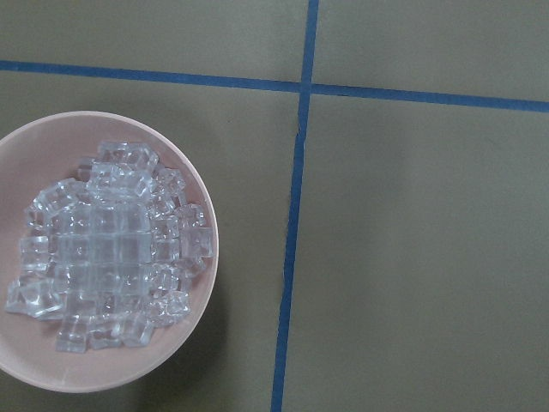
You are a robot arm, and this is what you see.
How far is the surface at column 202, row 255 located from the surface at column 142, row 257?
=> 1.9 inches
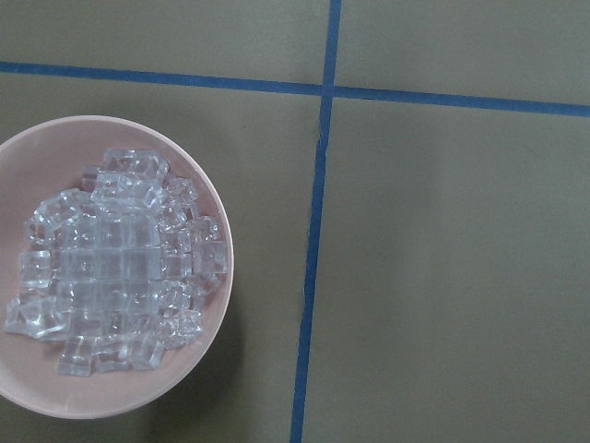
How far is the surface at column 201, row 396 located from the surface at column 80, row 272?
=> 5.8 inches
